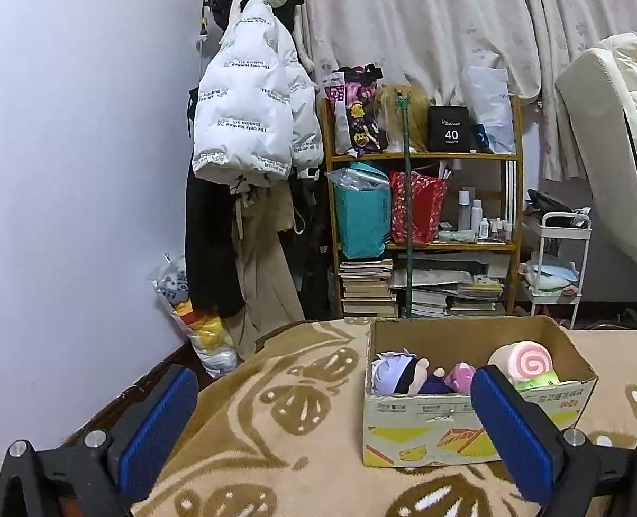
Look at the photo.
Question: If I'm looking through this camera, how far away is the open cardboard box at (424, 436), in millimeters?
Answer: 264

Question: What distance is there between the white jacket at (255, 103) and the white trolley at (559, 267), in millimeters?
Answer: 1134

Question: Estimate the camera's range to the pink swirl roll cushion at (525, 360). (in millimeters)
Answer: 313

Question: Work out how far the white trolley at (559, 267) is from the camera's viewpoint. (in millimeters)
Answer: 939

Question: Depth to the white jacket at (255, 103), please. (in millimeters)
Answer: 802

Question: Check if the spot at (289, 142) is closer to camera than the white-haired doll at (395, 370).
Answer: No.

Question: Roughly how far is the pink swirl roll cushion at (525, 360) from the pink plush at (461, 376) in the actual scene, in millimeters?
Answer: 81

